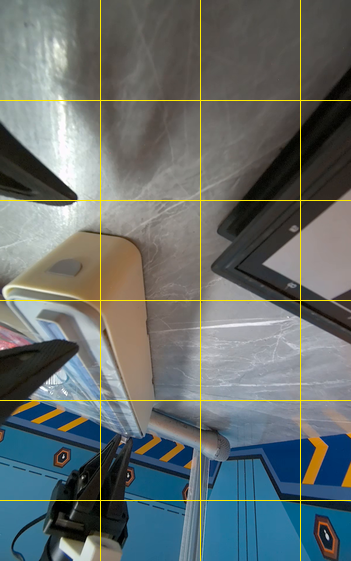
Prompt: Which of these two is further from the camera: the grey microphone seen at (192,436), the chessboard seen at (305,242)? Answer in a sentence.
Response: Comparing the chessboard seen at (305,242) and the grey microphone seen at (192,436), the more distant object is the grey microphone.

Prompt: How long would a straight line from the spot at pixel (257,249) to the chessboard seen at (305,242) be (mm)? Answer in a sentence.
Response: As the crow flies, the spot at pixel (257,249) to the chessboard seen at (305,242) is 16 millimeters.

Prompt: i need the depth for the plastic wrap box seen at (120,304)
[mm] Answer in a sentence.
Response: The camera depth at the plastic wrap box seen at (120,304) is 115 millimeters.

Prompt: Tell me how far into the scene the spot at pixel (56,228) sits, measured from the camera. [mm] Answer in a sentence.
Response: In this image, the depth of the spot at pixel (56,228) is roughly 143 millimeters.

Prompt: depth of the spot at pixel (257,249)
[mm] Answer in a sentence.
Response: The depth of the spot at pixel (257,249) is 80 millimeters.

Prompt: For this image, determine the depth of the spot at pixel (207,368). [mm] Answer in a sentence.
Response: In camera coordinates, the spot at pixel (207,368) has a depth of 243 millimeters.

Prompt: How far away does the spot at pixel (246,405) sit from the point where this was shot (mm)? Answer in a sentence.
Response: The photo places the spot at pixel (246,405) at a depth of 305 millimeters.

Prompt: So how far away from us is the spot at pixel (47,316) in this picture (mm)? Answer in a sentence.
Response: The spot at pixel (47,316) lies at roughly 98 millimeters from the camera.

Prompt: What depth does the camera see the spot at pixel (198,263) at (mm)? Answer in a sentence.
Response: Relative to the camera, the spot at pixel (198,263) sits at a depth of 138 millimeters.

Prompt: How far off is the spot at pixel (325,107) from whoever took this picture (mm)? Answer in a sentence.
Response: The distance from the camera to the spot at pixel (325,107) comes out to 73 millimeters.

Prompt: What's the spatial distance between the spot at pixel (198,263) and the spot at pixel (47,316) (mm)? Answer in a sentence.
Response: A string stretched from the spot at pixel (198,263) to the spot at pixel (47,316) would measure 90 millimeters.

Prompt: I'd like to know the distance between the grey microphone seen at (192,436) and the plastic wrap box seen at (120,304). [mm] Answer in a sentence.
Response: The distance from the grey microphone seen at (192,436) to the plastic wrap box seen at (120,304) is 444 millimeters.

